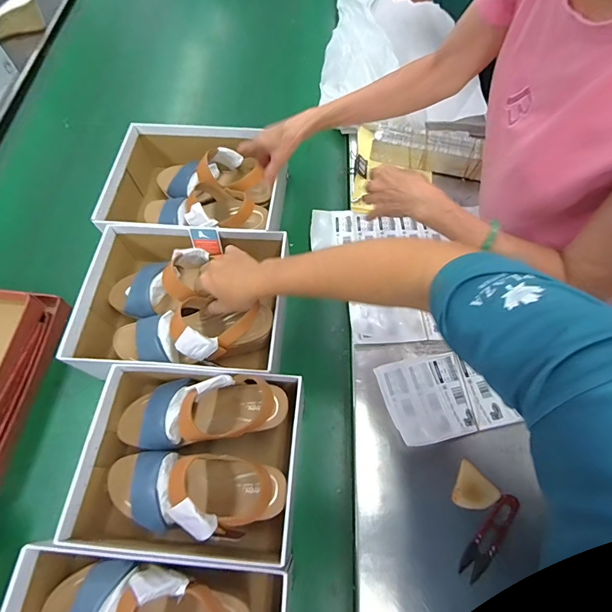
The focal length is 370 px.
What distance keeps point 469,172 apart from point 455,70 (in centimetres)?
22.8

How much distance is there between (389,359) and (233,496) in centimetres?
30.0

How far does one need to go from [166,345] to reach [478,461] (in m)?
0.484

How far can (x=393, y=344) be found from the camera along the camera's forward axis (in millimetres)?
594

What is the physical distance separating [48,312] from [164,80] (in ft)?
2.418

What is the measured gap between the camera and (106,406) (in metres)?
0.500

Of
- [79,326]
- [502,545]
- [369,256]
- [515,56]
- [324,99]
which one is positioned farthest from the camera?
[324,99]

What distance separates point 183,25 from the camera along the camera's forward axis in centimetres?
112.8

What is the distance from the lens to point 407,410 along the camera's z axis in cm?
55.8

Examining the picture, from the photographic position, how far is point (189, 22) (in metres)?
1.140

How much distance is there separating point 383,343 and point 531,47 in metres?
0.408

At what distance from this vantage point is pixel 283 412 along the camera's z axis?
49.9 cm

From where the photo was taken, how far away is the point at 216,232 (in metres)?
0.608

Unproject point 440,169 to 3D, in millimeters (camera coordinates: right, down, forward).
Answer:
(271, -273, 747)

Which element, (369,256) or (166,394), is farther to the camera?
(166,394)

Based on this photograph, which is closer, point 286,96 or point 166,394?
point 166,394

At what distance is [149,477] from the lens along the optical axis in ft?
1.575

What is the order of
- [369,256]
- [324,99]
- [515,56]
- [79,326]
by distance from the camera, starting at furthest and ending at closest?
[324,99], [79,326], [515,56], [369,256]

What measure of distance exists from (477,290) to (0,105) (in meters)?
1.153

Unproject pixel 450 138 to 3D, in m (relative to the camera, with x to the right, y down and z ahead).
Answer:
(0.285, -0.331, 0.735)

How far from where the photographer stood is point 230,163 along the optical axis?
67.7cm

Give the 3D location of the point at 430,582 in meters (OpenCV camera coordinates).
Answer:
(0.158, 0.351, 0.473)

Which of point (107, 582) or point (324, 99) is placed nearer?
point (107, 582)
